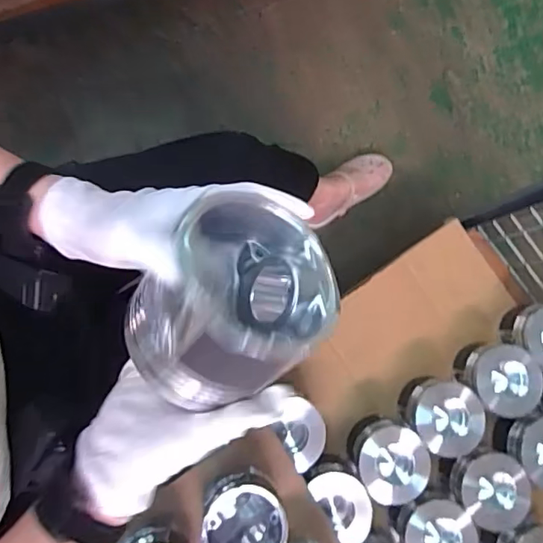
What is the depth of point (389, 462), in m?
0.782
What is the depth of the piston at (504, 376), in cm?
87.9
